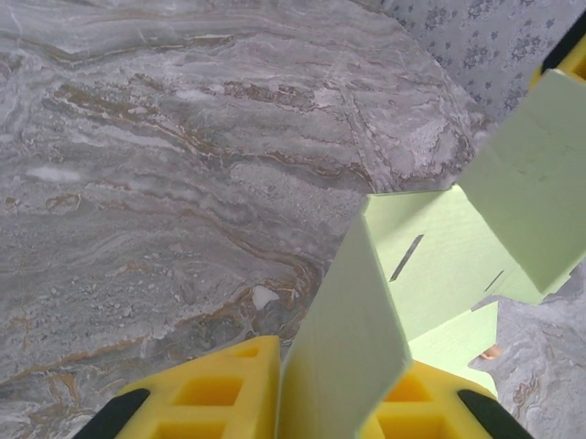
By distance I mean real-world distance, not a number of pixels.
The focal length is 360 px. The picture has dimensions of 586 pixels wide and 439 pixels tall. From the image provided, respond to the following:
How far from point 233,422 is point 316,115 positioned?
0.41m

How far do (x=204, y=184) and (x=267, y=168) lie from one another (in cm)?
6.9

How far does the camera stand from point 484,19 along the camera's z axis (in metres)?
0.66

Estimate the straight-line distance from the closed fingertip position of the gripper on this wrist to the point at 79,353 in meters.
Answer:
0.18

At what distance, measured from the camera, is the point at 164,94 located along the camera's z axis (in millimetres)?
350

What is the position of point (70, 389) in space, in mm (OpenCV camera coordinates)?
(-129, 96, 202)

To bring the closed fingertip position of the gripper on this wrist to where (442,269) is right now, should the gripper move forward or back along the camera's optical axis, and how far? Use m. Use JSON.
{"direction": "forward", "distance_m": 0.057}

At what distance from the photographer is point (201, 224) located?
29.2 centimetres

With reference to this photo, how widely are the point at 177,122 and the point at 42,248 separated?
16.2cm

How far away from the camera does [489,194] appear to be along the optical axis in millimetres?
95

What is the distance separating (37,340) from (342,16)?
2.079 feet

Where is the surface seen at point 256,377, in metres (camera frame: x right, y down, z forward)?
(-0.008, 0.030, 0.068)

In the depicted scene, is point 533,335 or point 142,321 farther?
point 533,335

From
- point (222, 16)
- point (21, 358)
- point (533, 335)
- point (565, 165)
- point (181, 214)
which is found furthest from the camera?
point (222, 16)

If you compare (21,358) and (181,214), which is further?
(181,214)

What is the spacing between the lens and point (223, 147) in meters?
0.35

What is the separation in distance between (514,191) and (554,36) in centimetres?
70.8

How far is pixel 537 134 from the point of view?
0.08 m

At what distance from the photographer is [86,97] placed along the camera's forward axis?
1.018 feet

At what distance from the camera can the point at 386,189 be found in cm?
41.6

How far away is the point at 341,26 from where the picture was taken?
59.2 centimetres

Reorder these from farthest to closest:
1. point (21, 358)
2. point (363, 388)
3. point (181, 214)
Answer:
point (181, 214)
point (21, 358)
point (363, 388)

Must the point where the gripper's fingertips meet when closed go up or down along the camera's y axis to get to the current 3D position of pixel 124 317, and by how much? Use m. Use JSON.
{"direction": "down", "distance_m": 0.029}

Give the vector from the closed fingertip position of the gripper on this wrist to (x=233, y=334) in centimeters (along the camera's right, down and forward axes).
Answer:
(-4.7, 4.7, 16.3)

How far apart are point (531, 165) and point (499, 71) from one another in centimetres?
72.6

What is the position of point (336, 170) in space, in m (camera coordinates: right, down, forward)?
(0.043, -0.055, 0.397)

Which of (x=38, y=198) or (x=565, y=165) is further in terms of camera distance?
(x=38, y=198)
